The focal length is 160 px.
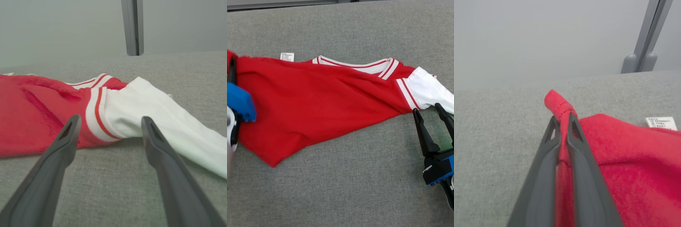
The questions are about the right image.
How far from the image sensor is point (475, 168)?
13.9 centimetres

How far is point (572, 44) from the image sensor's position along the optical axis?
459 mm

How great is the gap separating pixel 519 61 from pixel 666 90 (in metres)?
0.42

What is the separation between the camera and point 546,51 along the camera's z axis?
0.47 meters

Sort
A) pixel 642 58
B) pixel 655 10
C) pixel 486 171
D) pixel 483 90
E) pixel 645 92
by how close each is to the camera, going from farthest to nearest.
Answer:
pixel 642 58 > pixel 655 10 > pixel 483 90 > pixel 645 92 > pixel 486 171

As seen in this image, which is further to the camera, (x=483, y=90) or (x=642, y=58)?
(x=642, y=58)

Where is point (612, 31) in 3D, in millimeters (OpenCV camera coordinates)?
(129, -237, 437)

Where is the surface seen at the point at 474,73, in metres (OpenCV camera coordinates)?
(-0.312, -0.134, 0.513)

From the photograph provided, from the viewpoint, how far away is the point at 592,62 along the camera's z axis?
0.51 meters

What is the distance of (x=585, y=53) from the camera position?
48.2 centimetres

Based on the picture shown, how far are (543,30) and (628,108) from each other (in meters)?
0.35

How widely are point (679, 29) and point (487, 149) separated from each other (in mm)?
580

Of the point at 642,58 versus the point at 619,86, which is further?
the point at 642,58

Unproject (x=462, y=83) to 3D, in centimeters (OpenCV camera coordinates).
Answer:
(-37.4, -10.6, 53.9)

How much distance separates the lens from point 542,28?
0.41 metres

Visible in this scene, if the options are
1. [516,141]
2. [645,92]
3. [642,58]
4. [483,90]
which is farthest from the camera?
[642,58]

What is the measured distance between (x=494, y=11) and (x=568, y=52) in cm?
22.2

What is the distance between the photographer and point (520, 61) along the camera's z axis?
1.604 ft

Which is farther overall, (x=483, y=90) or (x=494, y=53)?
(x=494, y=53)

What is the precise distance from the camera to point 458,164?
143 millimetres

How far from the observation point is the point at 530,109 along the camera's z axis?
0.624 feet

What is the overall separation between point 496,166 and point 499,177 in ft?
0.04

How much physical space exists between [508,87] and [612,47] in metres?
0.37
